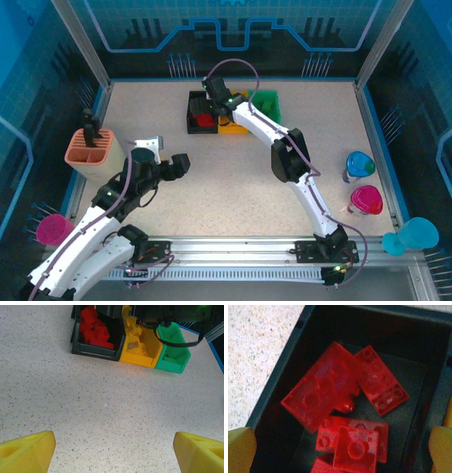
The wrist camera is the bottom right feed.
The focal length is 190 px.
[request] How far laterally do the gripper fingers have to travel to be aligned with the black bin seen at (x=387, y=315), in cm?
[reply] Right 3.4 centimetres
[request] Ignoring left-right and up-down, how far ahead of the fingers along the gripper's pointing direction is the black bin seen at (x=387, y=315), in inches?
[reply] 3.0 inches
